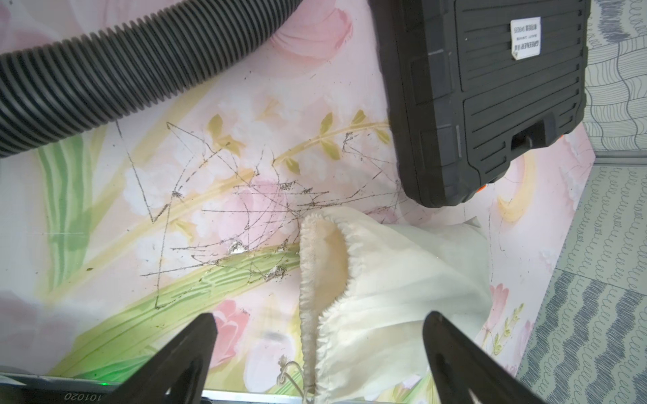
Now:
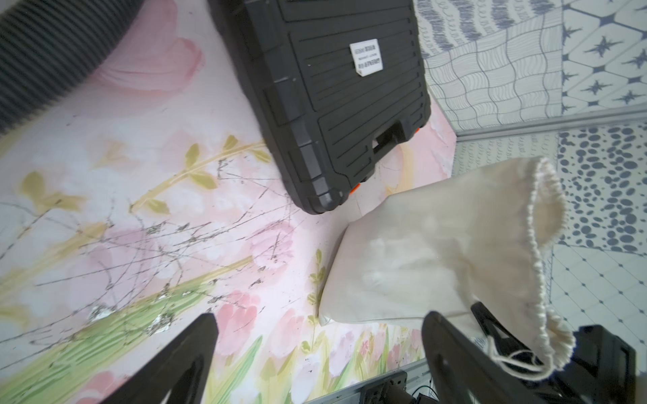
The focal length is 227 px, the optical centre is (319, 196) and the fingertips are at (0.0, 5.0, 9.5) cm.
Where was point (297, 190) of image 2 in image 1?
[417, 177]
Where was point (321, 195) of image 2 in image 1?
[448, 186]
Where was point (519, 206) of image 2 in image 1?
out of view
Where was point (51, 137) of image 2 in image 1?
[232, 87]
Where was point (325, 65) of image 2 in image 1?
[481, 41]
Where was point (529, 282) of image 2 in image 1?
out of view
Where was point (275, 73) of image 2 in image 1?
[431, 44]
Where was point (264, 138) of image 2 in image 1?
[389, 118]
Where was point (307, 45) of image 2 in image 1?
[469, 17]
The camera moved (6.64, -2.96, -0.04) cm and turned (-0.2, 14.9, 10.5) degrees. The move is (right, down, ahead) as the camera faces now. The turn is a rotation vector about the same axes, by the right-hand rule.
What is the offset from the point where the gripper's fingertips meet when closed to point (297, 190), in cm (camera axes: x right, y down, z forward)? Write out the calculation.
In image 1: (417, 177)
Lens distortion: small
Without the rotation = (417, 177) rotated by (0.2, -14.9, -10.5) degrees = (348, 166)
Parallax in x = 348 - 297 = 51 px
Pixels from centre = 348 - 319 = 29 px
Depth = (focal length * move right - pixels from centre * move ahead) / parallax = (227 * 6.64 - 29 * (-0.04)) / 51 = (1507.28 - (-1.16)) / 51 = 1508.44 / 51 = 29.6 cm
Right of the camera = (x - centre x) * depth / focal length = (297 - 319) * 29.6 / 227 = -2.9 cm
Down from the camera = (y - centre y) * depth / focal length = (190 - 196) * 29.6 / 227 = -0.8 cm
Offset = (right, down, depth) - fingertips = (-2.9, -0.8, 29.6) - (0.0, 5.0, 9.5) = (-2.9, -5.8, 20.1) cm
Between the fingers? no
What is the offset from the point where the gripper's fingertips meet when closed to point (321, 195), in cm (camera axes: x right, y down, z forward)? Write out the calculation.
In image 1: (448, 186)
Lens distortion: small
Without the rotation = (448, 186) rotated by (0.2, -14.9, -10.5) degrees = (375, 170)
Parallax in x = 375 - 321 = 54 px
Pixels from centre = 375 - 319 = 56 px
Depth = (focal length * move right - pixels from centre * move ahead) / parallax = (227 * 6.64 - 56 * (-0.04)) / 54 = (1507.28 - (-2.24)) / 54 = 1509.52 / 54 = 28.0 cm
Right of the camera = (x - centre x) * depth / focal length = (321 - 319) * 28.0 / 227 = 0.2 cm
Down from the camera = (y - centre y) * depth / focal length = (195 - 196) * 28.0 / 227 = -0.1 cm
Offset = (right, down, depth) - fingertips = (0.2, -0.1, 28.0) - (0.0, 5.0, 9.5) = (0.2, -5.1, 18.5) cm
Between the fingers? no
